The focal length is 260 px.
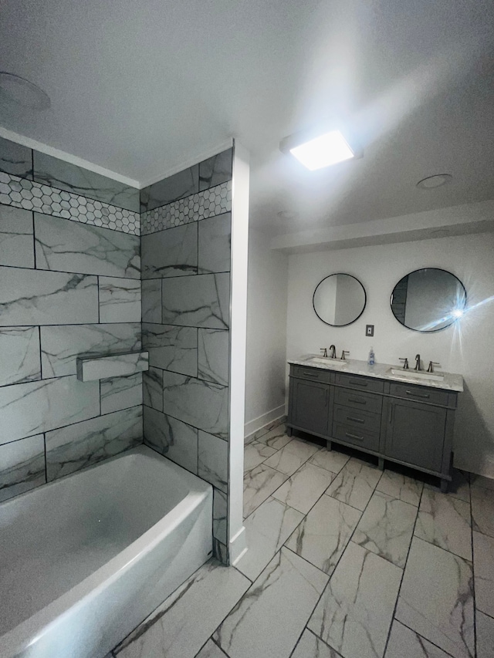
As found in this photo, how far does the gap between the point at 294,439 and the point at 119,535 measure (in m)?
1.97

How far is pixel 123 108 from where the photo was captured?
1.18 meters

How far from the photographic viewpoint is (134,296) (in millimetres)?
1971

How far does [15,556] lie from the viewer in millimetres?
1346

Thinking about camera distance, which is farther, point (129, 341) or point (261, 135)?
point (129, 341)

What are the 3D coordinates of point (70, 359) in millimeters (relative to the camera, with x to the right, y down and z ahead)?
(-1110, 194, 1664)

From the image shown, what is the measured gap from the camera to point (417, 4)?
733mm

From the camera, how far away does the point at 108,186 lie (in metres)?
1.79

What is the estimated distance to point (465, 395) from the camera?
2484 mm

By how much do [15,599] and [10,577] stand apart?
11 cm

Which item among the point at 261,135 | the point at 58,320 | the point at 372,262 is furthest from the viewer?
the point at 372,262

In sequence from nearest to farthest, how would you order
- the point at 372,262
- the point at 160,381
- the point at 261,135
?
the point at 261,135 < the point at 160,381 < the point at 372,262

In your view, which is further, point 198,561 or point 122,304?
point 122,304

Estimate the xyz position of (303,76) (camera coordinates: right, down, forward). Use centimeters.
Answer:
(21, -93, 97)

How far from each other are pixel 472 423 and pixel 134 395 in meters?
3.02

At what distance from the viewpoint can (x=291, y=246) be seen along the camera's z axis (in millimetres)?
3059

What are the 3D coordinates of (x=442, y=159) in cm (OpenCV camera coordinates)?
(109, -94, 147)

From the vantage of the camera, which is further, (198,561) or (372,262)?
(372,262)

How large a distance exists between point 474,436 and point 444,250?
1.79 m

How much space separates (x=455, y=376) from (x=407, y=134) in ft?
7.11

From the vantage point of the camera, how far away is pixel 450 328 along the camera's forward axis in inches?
101

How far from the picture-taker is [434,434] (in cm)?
222

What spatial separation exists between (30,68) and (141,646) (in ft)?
7.87
